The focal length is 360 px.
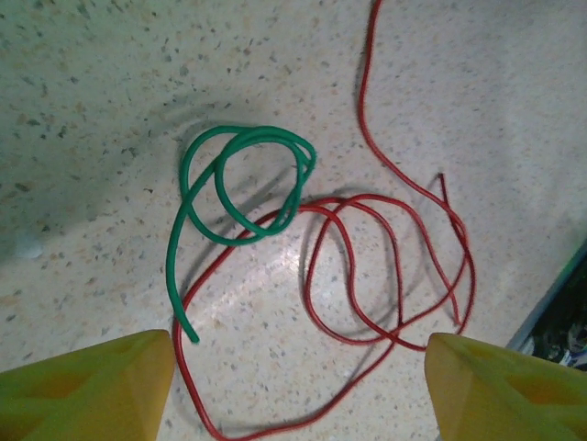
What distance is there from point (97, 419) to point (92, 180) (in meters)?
0.088

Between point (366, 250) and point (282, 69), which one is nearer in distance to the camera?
point (282, 69)

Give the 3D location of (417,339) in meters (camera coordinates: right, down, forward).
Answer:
(0.087, 0.083, 0.248)

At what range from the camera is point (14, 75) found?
0.109 metres

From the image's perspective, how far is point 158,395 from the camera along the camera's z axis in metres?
0.087

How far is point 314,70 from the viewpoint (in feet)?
0.554

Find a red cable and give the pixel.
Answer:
(308, 277)

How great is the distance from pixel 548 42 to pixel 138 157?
330 mm

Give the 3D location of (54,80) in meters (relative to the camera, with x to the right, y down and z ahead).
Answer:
(-0.078, -0.045, 0.115)

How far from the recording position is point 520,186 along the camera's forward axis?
0.297 m

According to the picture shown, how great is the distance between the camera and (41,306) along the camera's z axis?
12.2cm

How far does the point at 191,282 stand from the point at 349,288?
0.091 m

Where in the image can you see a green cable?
(252, 130)

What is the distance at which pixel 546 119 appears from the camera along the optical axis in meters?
0.305

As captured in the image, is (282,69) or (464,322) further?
(464,322)

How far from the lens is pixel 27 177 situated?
0.115 m

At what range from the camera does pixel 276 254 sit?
0.173m

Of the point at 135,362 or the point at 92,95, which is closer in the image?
the point at 135,362

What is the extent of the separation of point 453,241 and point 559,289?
0.728 feet
